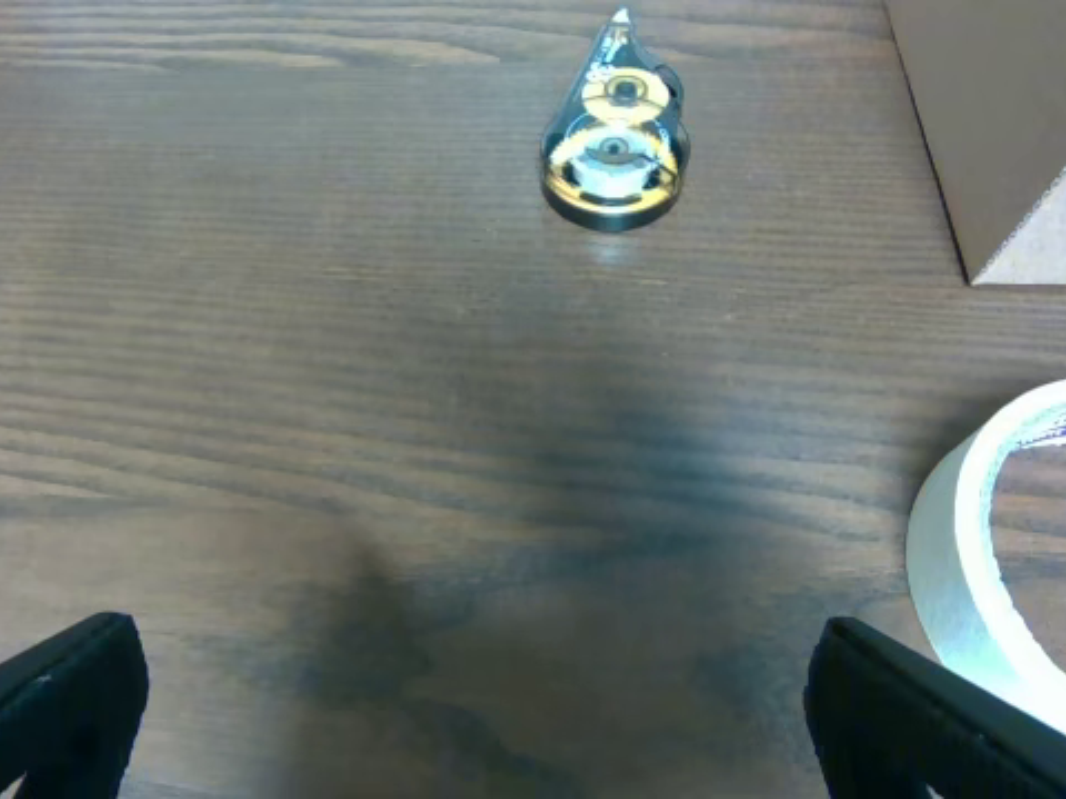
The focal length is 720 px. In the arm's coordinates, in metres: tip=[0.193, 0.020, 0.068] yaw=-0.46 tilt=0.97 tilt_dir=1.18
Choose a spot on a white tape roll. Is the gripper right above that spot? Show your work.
White tape roll: pixel (1042, 580)
Going straight down, the gripper lands at: (496, 716)
Gap right in the image ≈ 0.128 m
Gap up in the image ≈ 0.029 m
Image right, in the arm's axes = (cos(yaw), sin(yaw)) = (cos(-0.46), sin(-0.46)) = (0.896, -0.444)
Image up, in the arm's axes = (-sin(yaw), cos(yaw)) = (0.444, 0.896)
Move = gap right × image right + gap up × image up = 0.128 × (0.896, -0.444) + 0.029 × (0.444, 0.896) = (0.128, -0.031) m
Target = tip + move = (0.193, 0.020) + (0.128, -0.031) = (0.321, -0.011) m
Length of the move = √(0.128² + (-0.031)²) = 0.132 m
Lined up (within 0.02 m)? 0.132 ≥ 0.02, so no
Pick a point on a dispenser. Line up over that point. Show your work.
Dispenser: pixel (618, 138)
Going straight down, the gripper lands at: (496, 716)
Gap right in the image ≈ 0.040 m
Gap up in the image ≈ 0.166 m
Image right, in the arm's axes = (cos(yaw), sin(yaw)) = (cos(-0.46), sin(-0.46)) = (0.896, -0.444)
Image up, in the arm's axes = (-sin(yaw), cos(yaw)) = (0.444, 0.896)
Move = gap right × image right + gap up × image up = 0.040 × (0.896, -0.444) + 0.166 × (0.444, 0.896) = (0.110, 0.131) m
Target = tip + move = (0.193, 0.020) + (0.110, 0.131) = (0.303, 0.151) m
Length of the move = √(0.110² + 0.131²) = 0.171 m
Already lined up (within 0.02 m)? 0.171 ≥ 0.02, so no
